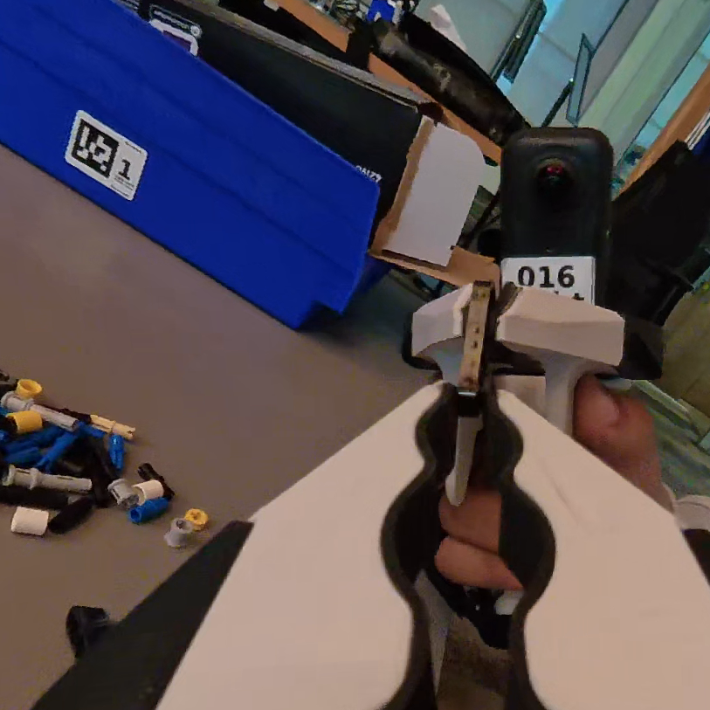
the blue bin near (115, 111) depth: 42.4 cm
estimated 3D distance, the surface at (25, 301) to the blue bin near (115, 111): 14.0 cm
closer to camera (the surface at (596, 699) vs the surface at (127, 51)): the surface at (596, 699)
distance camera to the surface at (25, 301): 33.1 cm
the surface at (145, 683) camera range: 7.4 cm
